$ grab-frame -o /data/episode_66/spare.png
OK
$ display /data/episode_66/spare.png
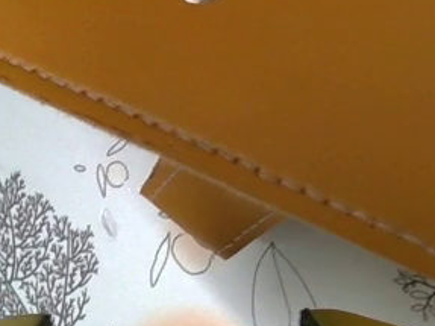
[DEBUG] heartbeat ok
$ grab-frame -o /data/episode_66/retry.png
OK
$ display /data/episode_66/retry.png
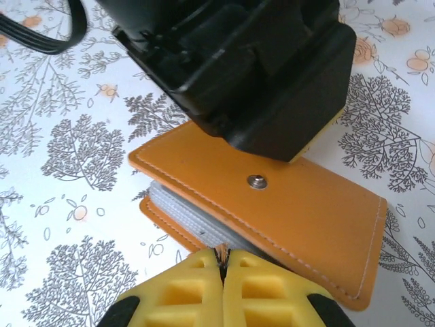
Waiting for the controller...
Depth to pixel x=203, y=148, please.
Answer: Around 12.7 centimetres
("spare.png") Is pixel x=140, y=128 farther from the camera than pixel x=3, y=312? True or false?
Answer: False
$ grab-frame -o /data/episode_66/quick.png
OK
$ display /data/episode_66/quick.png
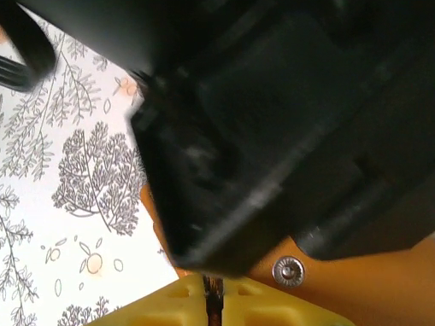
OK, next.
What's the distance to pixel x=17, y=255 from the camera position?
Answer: Around 17.4 centimetres
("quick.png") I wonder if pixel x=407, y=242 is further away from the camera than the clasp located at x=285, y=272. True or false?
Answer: False
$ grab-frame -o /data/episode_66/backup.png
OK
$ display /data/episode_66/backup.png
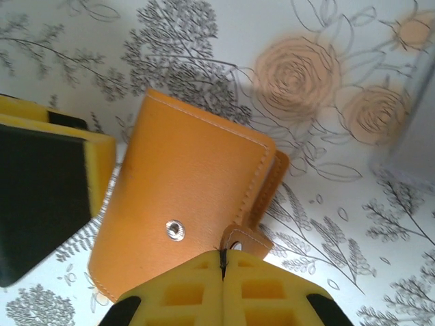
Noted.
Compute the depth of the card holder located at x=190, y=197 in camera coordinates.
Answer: Around 11.5 centimetres
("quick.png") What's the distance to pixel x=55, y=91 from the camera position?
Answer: Around 21.4 centimetres
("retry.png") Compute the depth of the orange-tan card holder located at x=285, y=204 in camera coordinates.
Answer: Around 11.1 centimetres
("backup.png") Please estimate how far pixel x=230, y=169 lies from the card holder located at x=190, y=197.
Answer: Around 2.2 centimetres
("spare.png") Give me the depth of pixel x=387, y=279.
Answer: Around 12.0 centimetres
